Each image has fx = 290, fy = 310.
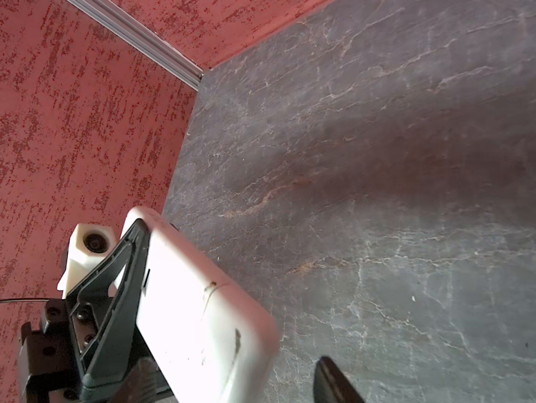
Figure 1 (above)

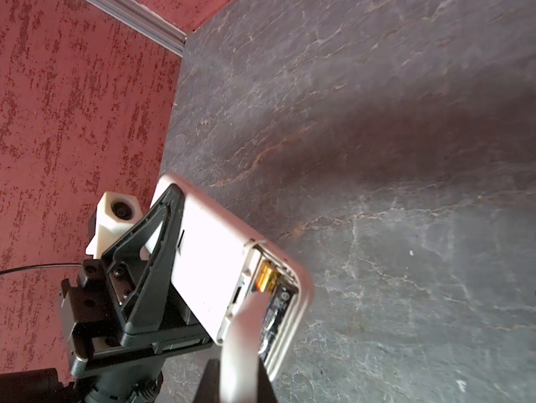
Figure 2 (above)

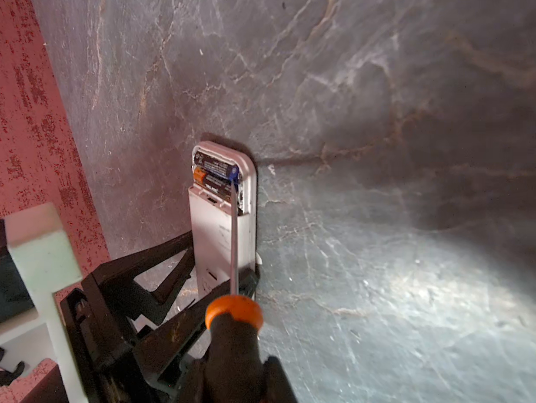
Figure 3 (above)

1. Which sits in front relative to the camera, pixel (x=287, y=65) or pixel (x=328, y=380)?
pixel (x=287, y=65)
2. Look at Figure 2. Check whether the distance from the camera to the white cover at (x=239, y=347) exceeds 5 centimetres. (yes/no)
Yes.
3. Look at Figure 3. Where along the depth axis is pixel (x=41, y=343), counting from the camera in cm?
12.6
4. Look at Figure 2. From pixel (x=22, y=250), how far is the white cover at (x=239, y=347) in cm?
60.4
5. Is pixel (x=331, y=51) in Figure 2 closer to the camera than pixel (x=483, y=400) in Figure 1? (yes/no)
No.
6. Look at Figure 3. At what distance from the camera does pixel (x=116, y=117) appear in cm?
31.3
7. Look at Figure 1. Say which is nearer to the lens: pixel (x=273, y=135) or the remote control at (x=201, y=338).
remote control at (x=201, y=338)
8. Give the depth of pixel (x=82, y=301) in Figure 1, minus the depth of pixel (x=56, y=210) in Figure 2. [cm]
-34.6
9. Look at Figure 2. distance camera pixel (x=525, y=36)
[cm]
21.4
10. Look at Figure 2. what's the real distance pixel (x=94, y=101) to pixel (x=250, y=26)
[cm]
34.7
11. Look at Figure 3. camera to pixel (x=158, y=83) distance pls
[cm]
22.0
